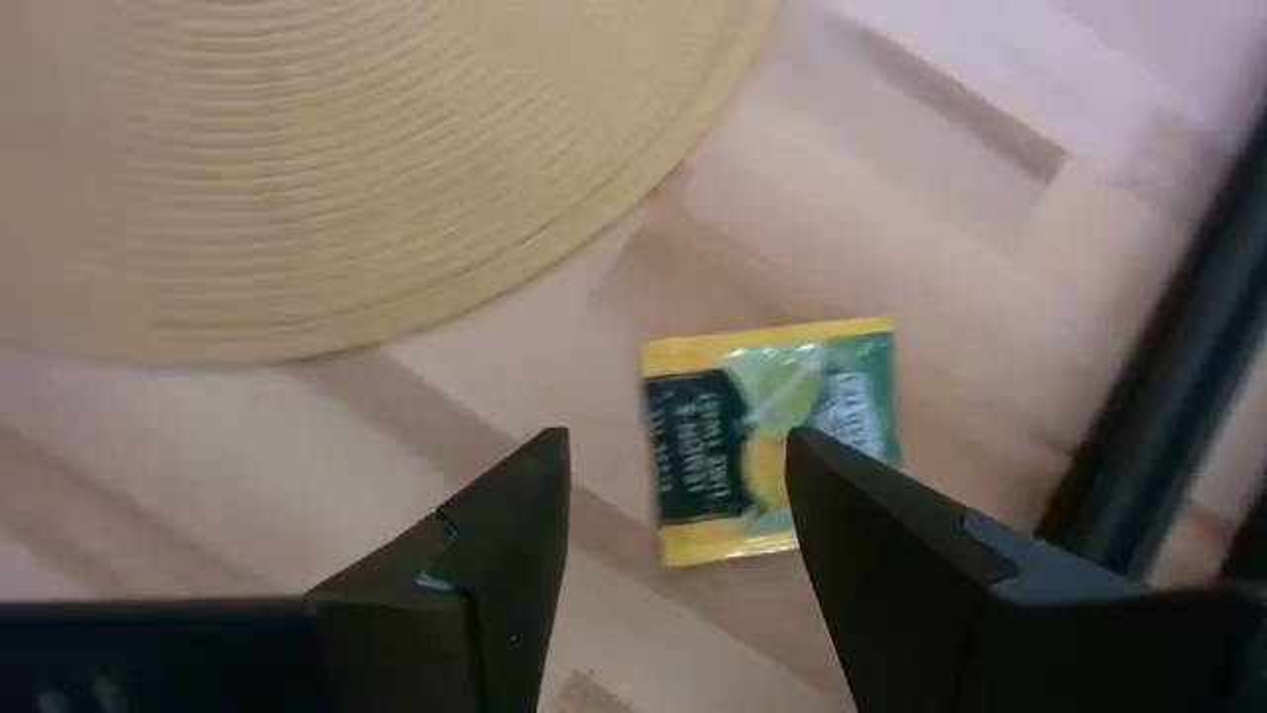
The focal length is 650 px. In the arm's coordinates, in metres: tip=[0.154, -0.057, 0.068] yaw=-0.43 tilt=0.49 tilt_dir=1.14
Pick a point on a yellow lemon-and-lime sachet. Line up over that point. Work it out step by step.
Yellow lemon-and-lime sachet: pixel (741, 385)
Going straight down, the gripper lands at: (666, 452)
Gap right in the image ≈ 0.023 m
Gap up in the image ≈ 0.019 m
Image right, in the arm's axes = (cos(yaw), sin(yaw)) = (cos(-0.43), sin(-0.43)) = (0.909, -0.417)
Image up, in the arm's axes = (-sin(yaw), cos(yaw)) = (0.417, 0.909)
Move = gap right · image right + gap up · image up = 0.023 · (0.909, -0.417) + 0.019 · (0.417, 0.909) = (0.029, 0.008) m
New position = tip + move = (0.154, -0.057) + (0.029, 0.008) = (0.183, -0.049) m
Length of the move = √(0.029² + 0.008²) = 0.030 m
Lined up before the move (within 0.02 m)? 0.030 ≥ 0.02, so no
